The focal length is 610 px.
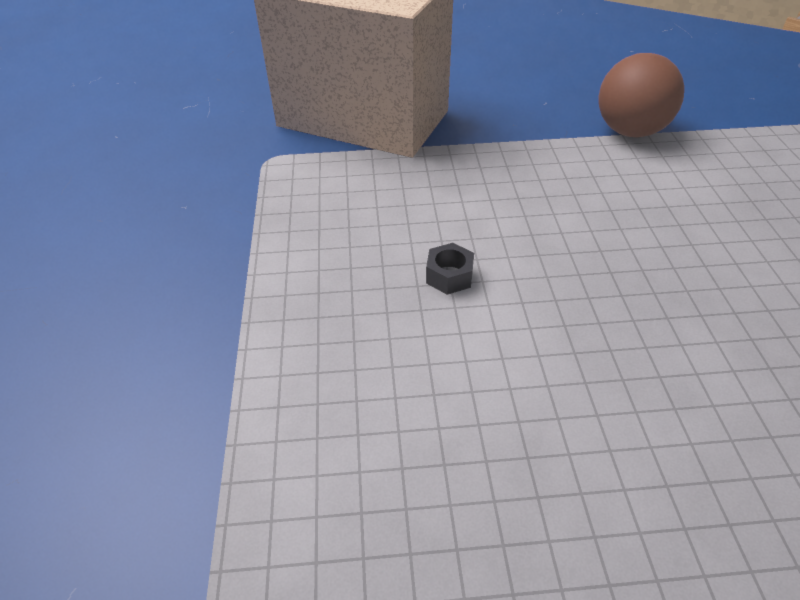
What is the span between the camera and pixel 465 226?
0.286m

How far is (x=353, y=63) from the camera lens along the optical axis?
301 mm

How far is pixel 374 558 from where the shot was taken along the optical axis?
18.1cm

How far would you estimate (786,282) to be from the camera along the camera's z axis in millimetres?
258

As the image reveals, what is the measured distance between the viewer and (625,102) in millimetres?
312

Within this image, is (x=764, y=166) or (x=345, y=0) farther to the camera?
(x=764, y=166)

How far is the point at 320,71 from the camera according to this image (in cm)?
31.2

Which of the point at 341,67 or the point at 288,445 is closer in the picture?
the point at 288,445

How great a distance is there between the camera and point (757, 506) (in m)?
0.190

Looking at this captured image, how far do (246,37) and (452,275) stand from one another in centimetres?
29.0

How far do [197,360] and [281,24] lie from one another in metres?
0.175

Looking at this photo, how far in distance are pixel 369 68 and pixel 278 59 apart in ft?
0.174

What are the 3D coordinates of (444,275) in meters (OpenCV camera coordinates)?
(0.018, -0.010, 0.249)

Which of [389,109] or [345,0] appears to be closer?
[345,0]

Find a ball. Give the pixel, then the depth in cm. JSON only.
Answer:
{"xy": [641, 95], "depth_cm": 30.7}

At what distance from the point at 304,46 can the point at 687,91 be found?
234 mm

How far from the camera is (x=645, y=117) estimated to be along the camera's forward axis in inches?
12.30

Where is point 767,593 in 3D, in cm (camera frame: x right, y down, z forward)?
(10.4, 8.3, 17.3)
